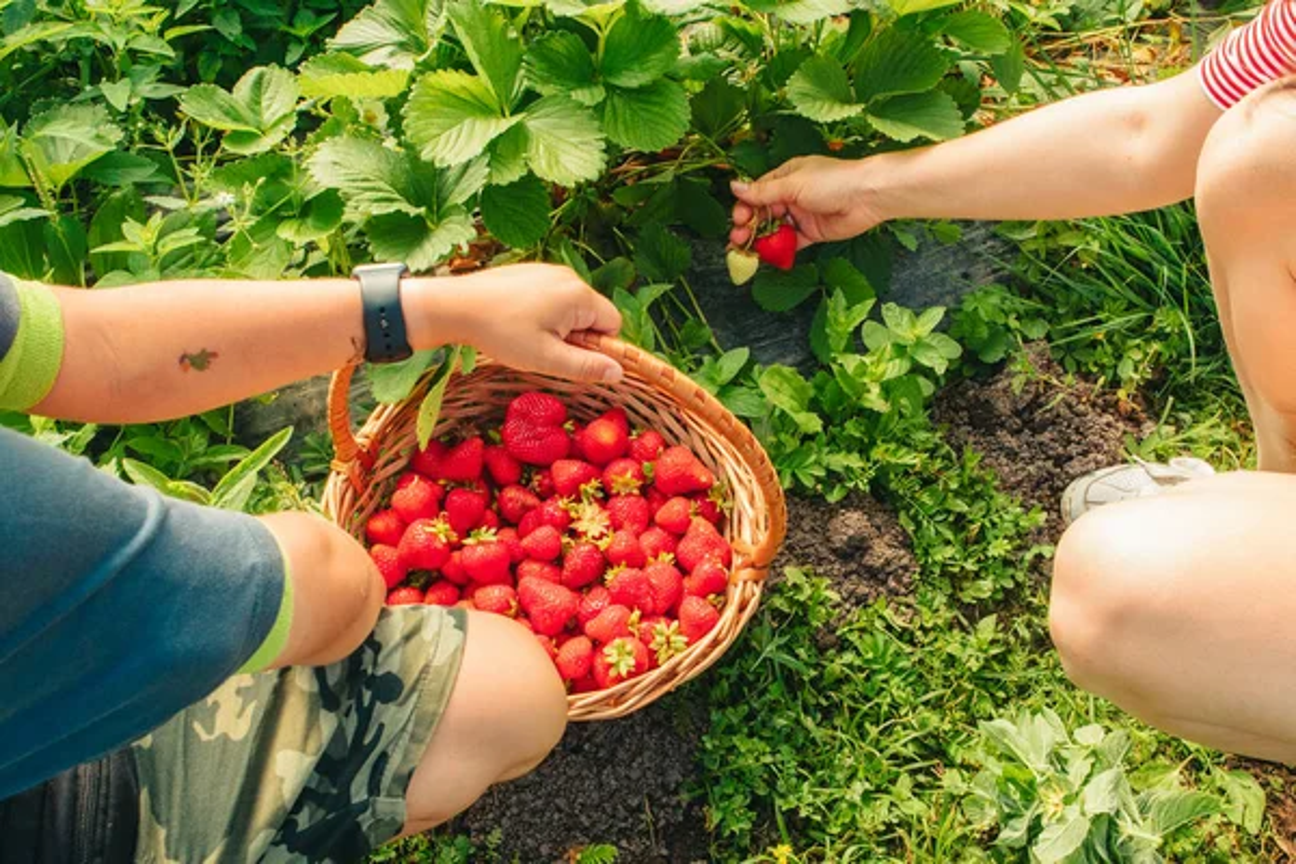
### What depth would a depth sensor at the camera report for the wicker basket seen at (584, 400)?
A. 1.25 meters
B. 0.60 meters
A.

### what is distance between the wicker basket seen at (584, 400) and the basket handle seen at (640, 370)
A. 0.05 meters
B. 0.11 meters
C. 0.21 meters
C.

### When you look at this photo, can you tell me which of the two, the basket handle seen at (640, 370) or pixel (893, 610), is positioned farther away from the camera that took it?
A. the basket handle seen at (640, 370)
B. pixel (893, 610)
B.

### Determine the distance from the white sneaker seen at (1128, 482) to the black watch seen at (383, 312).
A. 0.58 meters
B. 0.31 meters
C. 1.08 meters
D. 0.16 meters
A.

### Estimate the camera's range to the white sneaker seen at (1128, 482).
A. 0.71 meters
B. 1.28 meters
B.

